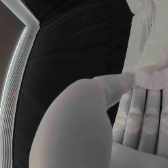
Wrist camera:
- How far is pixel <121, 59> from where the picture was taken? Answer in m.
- 0.54 m, roughly.
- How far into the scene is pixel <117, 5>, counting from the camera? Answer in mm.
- Somewhere near 677 mm.
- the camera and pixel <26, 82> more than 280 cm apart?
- No.
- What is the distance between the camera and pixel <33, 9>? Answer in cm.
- Approximately 121 cm.
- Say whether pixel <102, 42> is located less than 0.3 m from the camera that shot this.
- No.
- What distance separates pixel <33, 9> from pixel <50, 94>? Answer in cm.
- ~118 cm
